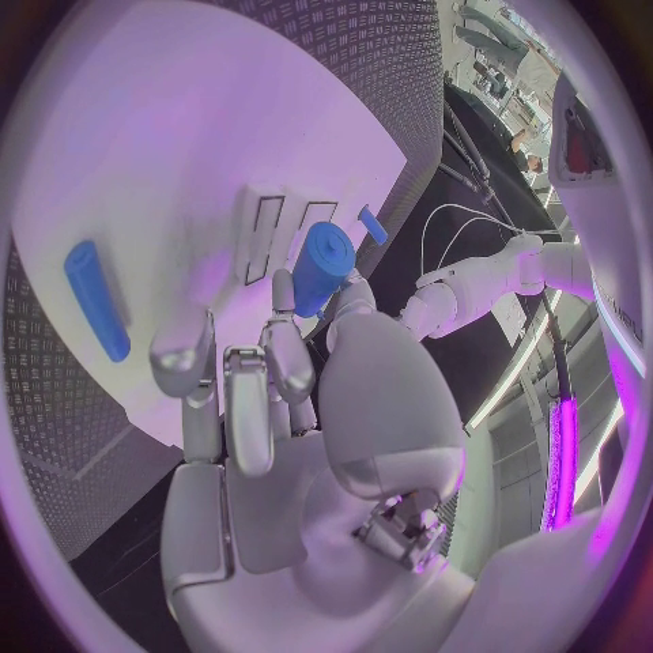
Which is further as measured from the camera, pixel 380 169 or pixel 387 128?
pixel 380 169

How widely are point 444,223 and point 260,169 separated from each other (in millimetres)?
778

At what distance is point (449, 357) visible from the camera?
902 mm

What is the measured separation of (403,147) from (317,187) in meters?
0.179

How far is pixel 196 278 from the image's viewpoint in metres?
0.094

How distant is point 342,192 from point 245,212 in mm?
109

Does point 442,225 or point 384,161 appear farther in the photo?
point 442,225

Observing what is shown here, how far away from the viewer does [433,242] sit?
0.641 metres

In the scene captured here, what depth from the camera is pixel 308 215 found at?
0.120 m

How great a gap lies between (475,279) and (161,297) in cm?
46.0

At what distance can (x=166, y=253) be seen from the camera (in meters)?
0.069

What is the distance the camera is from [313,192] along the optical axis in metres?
0.124

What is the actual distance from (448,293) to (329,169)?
0.952ft

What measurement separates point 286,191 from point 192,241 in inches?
2.35

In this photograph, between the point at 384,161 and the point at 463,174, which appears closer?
the point at 384,161

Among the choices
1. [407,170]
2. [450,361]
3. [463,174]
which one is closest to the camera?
[407,170]

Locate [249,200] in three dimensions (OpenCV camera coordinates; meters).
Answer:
(-0.038, -0.054, 0.087)

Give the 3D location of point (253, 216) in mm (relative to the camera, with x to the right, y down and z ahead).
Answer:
(-36, -48, 90)

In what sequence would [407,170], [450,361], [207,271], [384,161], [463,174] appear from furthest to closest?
[450,361], [463,174], [407,170], [384,161], [207,271]

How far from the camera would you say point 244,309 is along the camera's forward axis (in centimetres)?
16.0

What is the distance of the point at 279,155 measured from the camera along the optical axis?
0.086 m

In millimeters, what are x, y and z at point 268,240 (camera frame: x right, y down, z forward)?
(-33, -44, 111)

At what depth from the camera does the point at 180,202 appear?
60mm
